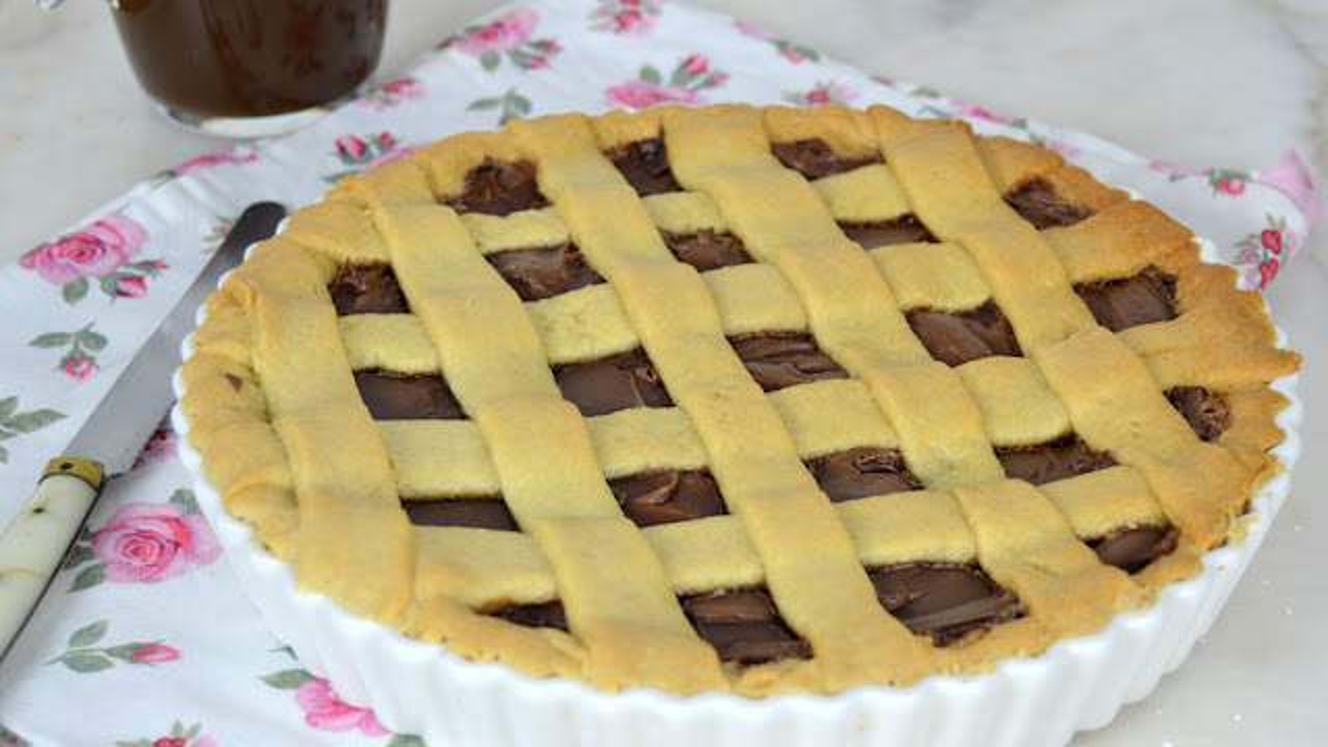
Are the camera and the golden baked crust at (x=723, y=413) separated by more than 200 mm?
A. No B. Yes
B. Yes
Are the camera and the spot at (x=333, y=461) separated by more than 1000 mm?
A. No B. Yes
A. No
Are the camera and the spot at (x=677, y=137) separated by more than 310 mm?
A. No B. Yes
B. Yes
Are the camera and the spot at (x=164, y=557) separated by more than 500 mm?
A. Yes B. No
A. Yes
Are the camera and the spot at (x=461, y=235) separated by more than 300 mm?
A. No B. Yes
B. Yes
Can you estimate how far the spot at (x=677, y=137) is from the golden baked crust at (x=723, y=413)?
A. 36 mm B. 68 mm C. 129 mm D. 19 mm
C. 129 mm
